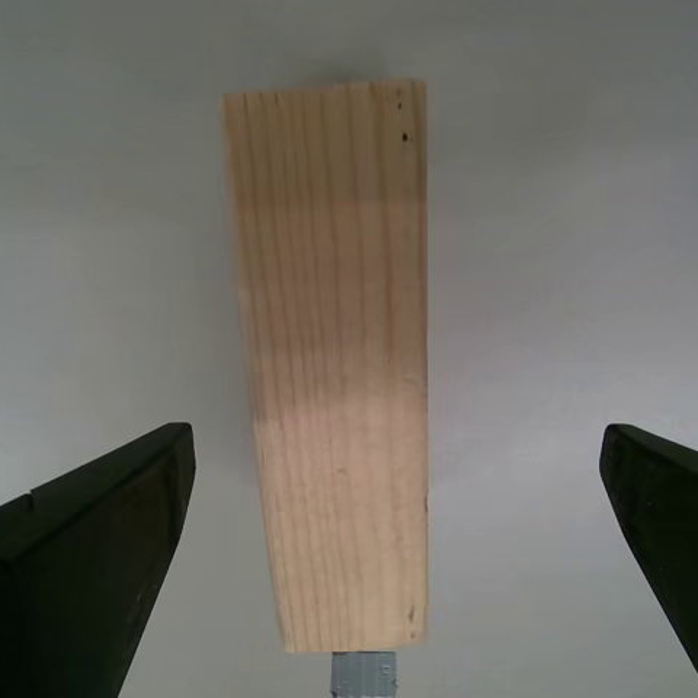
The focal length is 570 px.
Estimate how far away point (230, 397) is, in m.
0.183
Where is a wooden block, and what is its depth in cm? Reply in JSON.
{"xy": [326, 163], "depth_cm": 10.0}
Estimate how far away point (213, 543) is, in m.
0.203
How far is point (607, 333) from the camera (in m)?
0.175
